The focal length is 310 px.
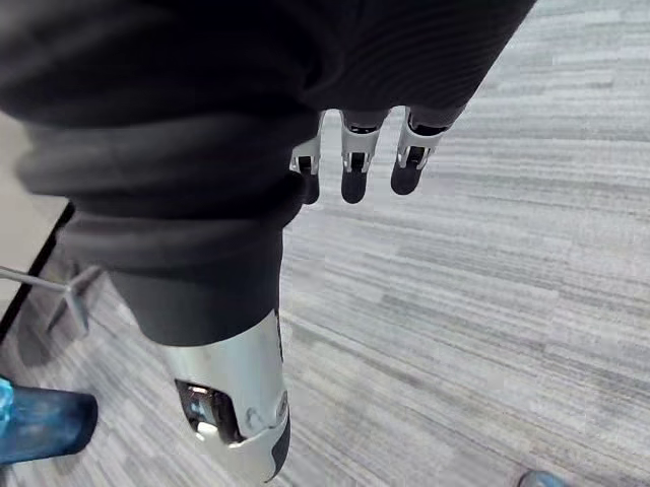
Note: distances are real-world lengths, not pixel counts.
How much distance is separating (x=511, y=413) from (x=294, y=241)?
1.872ft

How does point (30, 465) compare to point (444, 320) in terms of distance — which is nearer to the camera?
point (444, 320)

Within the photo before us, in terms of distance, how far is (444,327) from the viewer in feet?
1.84

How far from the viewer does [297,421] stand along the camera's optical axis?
2.056 ft

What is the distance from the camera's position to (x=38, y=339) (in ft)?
4.36

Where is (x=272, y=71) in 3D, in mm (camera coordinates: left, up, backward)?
(7, 27, -44)

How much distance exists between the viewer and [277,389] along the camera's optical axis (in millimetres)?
86

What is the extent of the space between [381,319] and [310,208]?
36.2 cm

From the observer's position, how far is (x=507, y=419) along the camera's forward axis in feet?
1.54

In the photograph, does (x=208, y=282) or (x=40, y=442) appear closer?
(x=208, y=282)

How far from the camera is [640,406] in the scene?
40.6cm

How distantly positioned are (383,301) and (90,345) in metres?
1.09

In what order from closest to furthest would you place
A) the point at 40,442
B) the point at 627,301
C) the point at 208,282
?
the point at 208,282, the point at 627,301, the point at 40,442

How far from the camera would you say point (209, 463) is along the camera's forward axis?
0.68 m

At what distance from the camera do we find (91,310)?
1.20 m

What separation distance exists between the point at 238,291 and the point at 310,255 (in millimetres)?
710

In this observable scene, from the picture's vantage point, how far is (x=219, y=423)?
7.7cm

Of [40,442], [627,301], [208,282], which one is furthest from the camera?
[40,442]

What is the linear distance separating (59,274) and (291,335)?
1.39 m

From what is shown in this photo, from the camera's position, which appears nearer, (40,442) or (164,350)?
(164,350)

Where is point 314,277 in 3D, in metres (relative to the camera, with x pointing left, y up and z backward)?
(0.008, -0.053, -0.739)

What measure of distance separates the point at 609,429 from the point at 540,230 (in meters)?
0.32

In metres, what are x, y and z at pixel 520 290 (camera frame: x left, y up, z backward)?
(-0.349, -0.061, -0.529)
